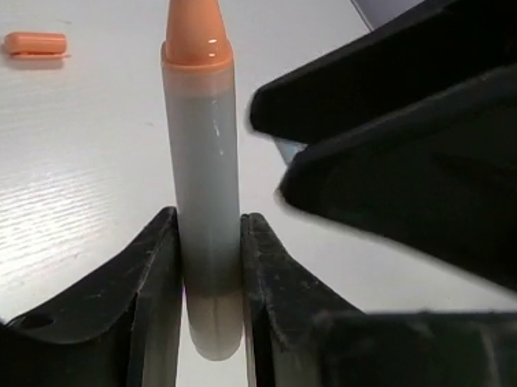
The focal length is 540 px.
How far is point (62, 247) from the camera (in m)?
0.342
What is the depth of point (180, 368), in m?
0.086
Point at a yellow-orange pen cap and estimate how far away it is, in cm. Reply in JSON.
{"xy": [21, 44], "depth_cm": 37.7}
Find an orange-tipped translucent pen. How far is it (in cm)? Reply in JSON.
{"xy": [198, 55], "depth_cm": 9.8}
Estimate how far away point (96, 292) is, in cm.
8.8
